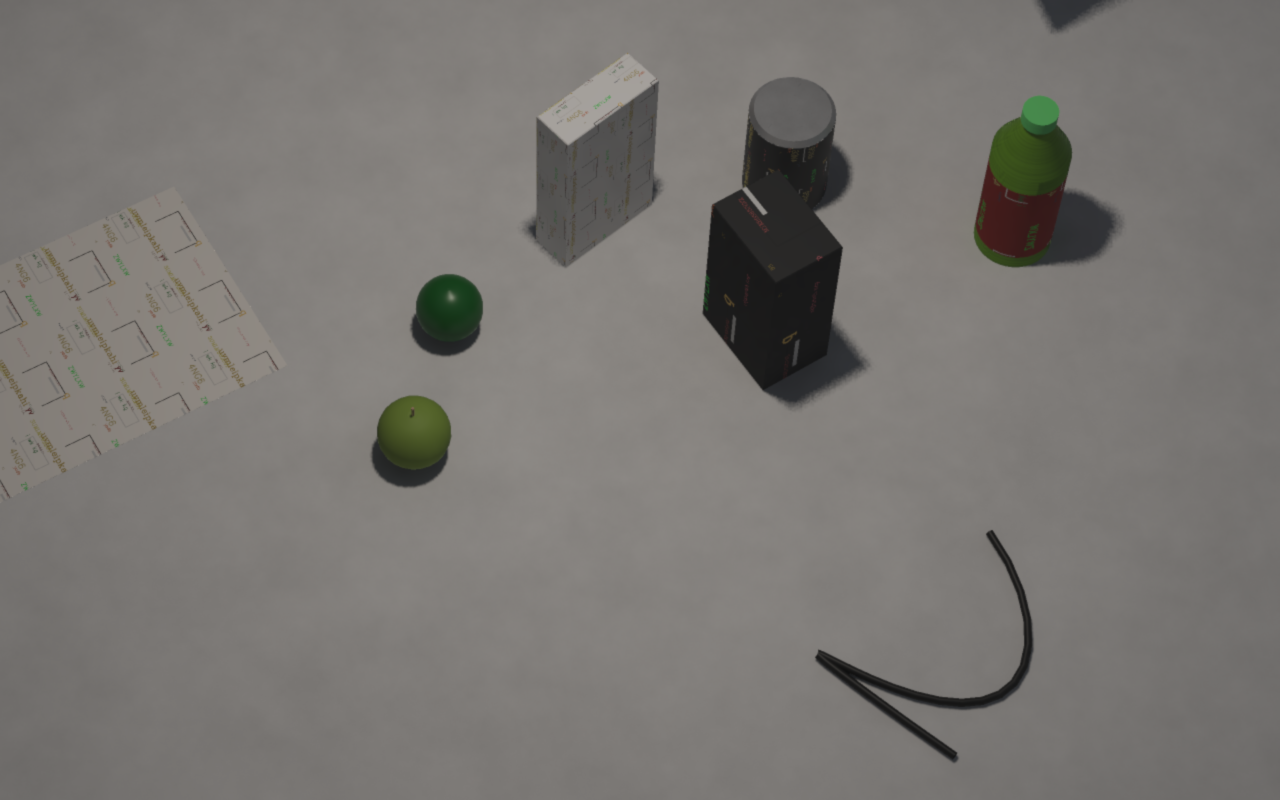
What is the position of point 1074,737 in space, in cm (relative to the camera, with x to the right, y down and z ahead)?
(34.3, 26.6, 252.5)

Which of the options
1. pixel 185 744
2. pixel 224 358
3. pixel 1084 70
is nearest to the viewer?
pixel 185 744

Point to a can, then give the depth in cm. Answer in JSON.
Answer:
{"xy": [791, 135], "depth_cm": 268.3}

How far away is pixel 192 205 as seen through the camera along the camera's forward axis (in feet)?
9.060

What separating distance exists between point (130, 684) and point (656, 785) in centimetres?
42.2

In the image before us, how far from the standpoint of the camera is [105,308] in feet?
8.872

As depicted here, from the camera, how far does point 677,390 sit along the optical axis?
2.679 m

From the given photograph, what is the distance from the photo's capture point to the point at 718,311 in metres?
2.683

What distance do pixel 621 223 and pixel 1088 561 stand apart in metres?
0.498

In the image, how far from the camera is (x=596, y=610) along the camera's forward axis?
8.432 ft

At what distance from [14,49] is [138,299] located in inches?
11.53

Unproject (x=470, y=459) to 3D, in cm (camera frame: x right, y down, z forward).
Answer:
(-14.0, 4.9, 263.9)

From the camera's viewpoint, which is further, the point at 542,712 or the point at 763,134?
the point at 763,134

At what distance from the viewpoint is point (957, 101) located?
2.843 m

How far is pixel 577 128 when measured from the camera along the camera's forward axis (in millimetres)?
2595

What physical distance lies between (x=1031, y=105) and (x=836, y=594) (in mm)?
431

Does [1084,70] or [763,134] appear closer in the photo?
[763,134]

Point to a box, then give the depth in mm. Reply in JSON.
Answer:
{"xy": [595, 159], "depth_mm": 2639}

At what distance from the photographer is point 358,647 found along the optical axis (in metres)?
2.547
